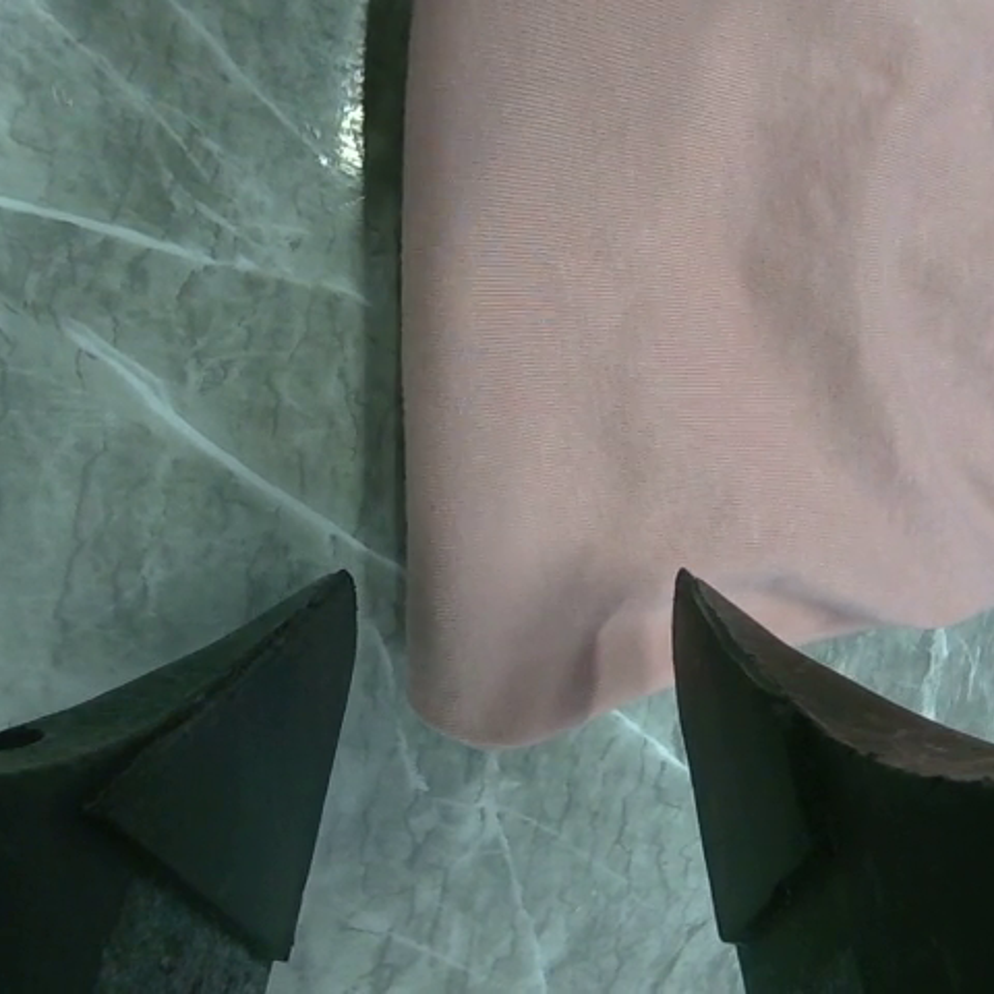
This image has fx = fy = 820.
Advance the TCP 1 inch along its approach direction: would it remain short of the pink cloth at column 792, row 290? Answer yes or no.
Yes
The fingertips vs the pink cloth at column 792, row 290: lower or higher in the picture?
Lower
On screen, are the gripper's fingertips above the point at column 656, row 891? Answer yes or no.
Yes
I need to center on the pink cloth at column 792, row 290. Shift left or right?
Right
